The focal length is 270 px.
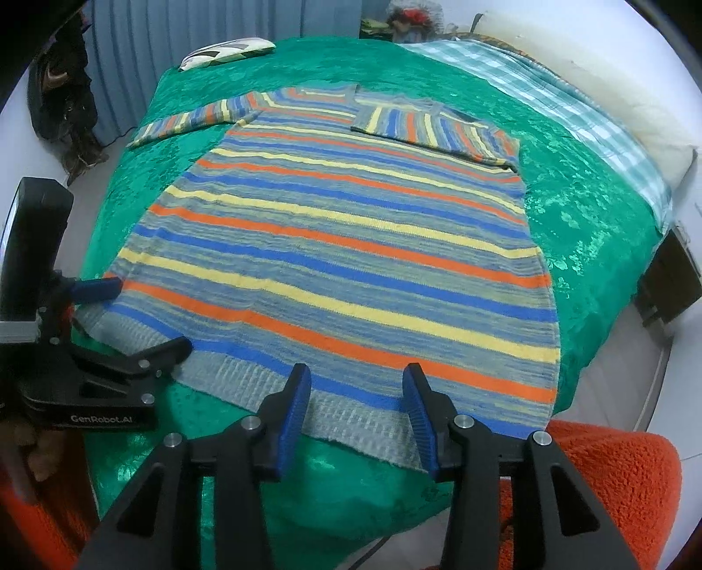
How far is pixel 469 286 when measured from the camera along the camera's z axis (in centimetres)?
17.1

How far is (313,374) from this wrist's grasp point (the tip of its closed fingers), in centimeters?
2.5

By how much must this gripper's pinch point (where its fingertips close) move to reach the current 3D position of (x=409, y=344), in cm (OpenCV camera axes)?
(3.0, -1.2, 2.0)

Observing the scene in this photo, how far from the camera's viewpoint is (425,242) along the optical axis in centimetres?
19.1

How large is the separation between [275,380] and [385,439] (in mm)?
64

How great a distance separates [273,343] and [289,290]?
3.6cm

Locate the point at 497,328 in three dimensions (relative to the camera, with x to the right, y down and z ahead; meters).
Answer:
(0.091, 0.017, 0.154)

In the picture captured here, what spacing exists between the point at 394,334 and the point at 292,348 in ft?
0.19

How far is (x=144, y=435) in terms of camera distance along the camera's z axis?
0.11 m

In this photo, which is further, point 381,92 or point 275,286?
point 381,92

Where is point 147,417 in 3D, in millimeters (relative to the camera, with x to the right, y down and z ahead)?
(-103, 58, 95)

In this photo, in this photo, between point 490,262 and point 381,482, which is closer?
point 381,482

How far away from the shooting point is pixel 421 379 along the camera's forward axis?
10.4cm

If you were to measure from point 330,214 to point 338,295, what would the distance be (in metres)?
0.08

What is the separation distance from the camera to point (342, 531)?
0.319 ft

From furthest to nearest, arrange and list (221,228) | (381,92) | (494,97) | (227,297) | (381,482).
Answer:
(494,97) > (381,92) > (221,228) > (227,297) > (381,482)

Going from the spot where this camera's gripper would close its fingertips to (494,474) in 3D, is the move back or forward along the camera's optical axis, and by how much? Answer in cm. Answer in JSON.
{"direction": "back", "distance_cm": 7.7}

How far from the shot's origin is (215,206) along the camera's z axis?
0.21m

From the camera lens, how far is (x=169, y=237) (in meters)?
0.19

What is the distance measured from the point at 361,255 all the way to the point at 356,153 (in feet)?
0.50

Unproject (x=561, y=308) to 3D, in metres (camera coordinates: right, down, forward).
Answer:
(0.161, 0.006, 0.165)

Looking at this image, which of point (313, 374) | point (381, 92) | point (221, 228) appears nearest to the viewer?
point (313, 374)

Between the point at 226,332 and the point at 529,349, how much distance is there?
7.45 inches

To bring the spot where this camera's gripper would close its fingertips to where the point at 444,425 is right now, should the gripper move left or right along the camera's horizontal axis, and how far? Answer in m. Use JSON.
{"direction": "right", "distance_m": 0.027}

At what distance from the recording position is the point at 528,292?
0.17 m

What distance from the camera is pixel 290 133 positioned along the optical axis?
28.6cm

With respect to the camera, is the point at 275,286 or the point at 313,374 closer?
the point at 313,374
